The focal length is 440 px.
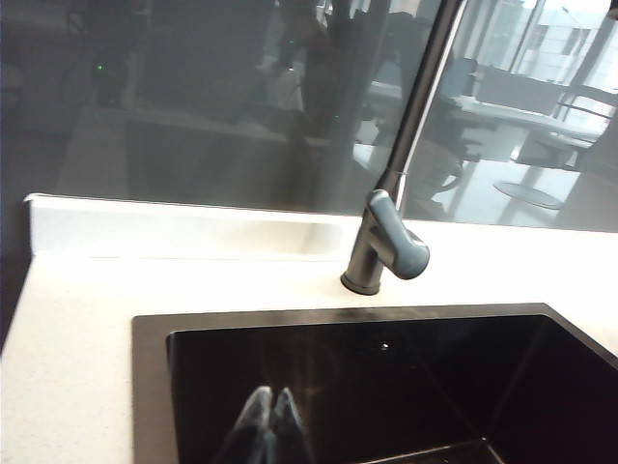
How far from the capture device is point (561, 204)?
688 mm

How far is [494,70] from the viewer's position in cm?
53.4

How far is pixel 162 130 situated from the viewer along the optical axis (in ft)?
1.42

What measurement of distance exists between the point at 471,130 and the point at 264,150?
273 mm

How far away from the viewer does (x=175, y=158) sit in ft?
1.47

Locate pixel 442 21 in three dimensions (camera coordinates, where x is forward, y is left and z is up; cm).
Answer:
(39.8, -11.3, 19.1)

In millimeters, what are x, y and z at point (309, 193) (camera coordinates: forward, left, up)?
(521, 9, 47)

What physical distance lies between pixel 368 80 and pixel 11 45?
333 mm

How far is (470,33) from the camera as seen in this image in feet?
1.64

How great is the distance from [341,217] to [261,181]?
111mm

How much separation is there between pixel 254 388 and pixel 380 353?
13.6 centimetres

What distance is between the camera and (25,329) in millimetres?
339

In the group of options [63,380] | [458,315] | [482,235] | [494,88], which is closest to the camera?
[63,380]

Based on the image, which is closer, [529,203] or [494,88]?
[494,88]

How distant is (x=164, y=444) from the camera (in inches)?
10.41

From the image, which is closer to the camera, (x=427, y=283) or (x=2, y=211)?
(x=2, y=211)

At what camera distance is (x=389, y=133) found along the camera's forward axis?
52.1cm

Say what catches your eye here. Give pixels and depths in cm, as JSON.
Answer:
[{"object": "sink", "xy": [151, 388], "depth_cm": 30.2}]
